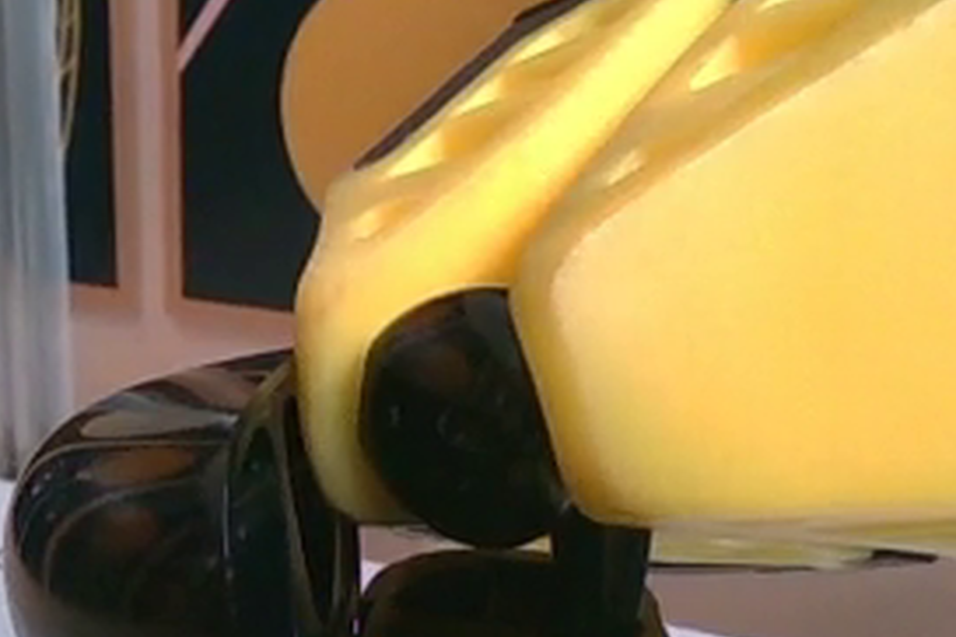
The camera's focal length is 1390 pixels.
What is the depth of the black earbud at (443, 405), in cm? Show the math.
Actual size ≈ 1.5 cm
Edges: (414, 309), (487, 543)
Size in the image = √((487 - 414)² + (543 - 309)²) = 245 px
Depth = focal length × actual size / size in the image = 1390 × 1.5 / 245 = 8.5 cm
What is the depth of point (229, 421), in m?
0.078
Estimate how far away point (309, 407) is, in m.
0.087
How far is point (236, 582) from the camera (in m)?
0.068
